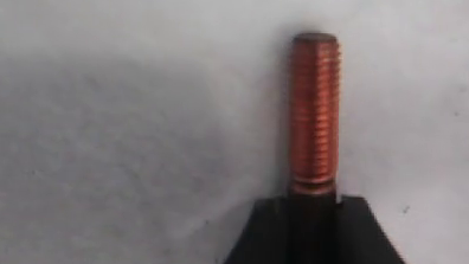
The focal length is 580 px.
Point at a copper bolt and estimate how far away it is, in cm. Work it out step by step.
Pixel: (313, 108)
Edge pixels: (312, 194), (315, 33)
Size in pixels = √((315 − 312)² + (194 − 33)²) = 161 px
Physical size ≈ 3.0 cm
Depth = focal length × physical size / size in pixels = 580 × 3.0 / 161 = 10.8 cm
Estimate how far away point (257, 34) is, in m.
0.111
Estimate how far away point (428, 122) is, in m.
0.123
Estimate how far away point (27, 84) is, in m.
0.108
